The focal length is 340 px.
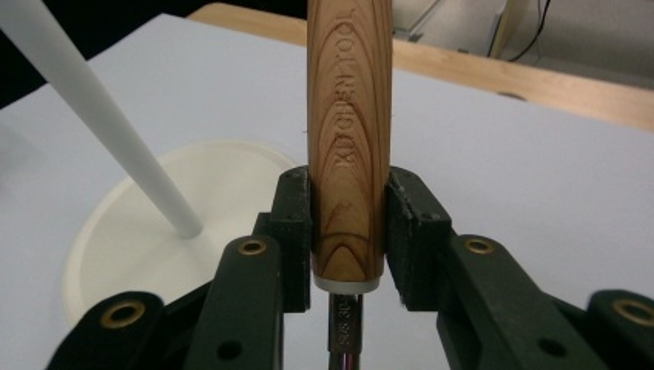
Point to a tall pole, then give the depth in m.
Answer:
[99, 116], 0.181 m

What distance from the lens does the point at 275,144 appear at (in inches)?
13.41

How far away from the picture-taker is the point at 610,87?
355 millimetres

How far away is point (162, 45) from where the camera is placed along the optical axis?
1.656 ft

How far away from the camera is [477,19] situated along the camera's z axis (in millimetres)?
1732

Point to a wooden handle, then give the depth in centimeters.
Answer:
[347, 145], 9.2 centimeters

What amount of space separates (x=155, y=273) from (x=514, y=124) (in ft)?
1.121

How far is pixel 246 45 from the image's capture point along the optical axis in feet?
1.535

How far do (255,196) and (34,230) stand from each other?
0.218m

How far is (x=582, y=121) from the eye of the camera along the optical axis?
30.9cm

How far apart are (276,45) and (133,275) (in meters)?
0.339

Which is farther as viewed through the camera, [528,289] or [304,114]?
[304,114]

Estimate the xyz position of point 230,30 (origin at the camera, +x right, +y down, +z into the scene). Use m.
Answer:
(-0.144, -0.236, 0.504)

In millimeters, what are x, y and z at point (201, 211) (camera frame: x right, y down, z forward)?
(-108, 23, 291)

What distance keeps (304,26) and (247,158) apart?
294mm

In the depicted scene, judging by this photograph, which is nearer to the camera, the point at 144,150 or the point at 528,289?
the point at 528,289

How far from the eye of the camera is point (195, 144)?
0.343 meters

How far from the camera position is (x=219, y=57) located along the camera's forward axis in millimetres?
459

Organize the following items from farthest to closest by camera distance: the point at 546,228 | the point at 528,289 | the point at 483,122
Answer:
the point at 483,122 > the point at 546,228 > the point at 528,289
